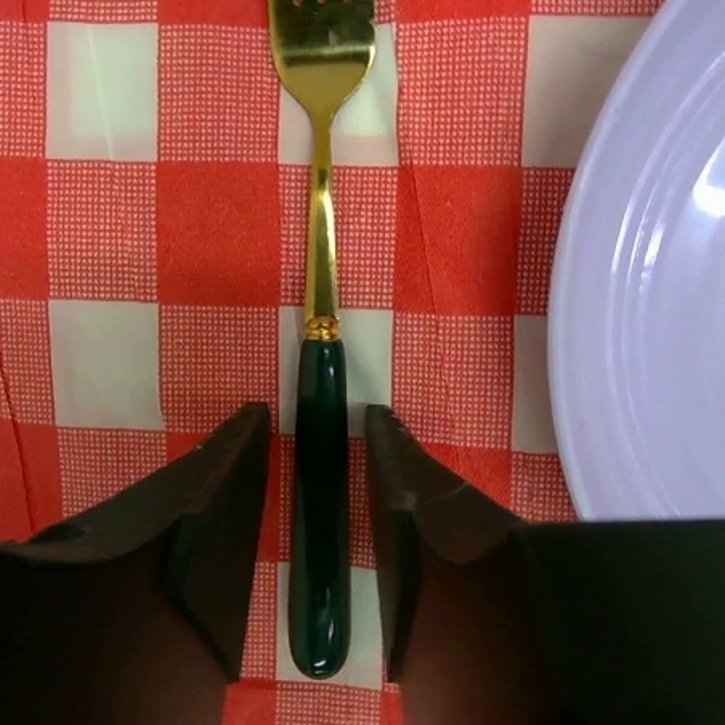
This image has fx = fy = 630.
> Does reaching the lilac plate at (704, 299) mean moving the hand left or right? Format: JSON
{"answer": "right"}
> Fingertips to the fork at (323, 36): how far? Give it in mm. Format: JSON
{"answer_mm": 86}
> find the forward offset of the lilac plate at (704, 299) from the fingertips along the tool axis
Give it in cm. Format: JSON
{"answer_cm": 1.2}
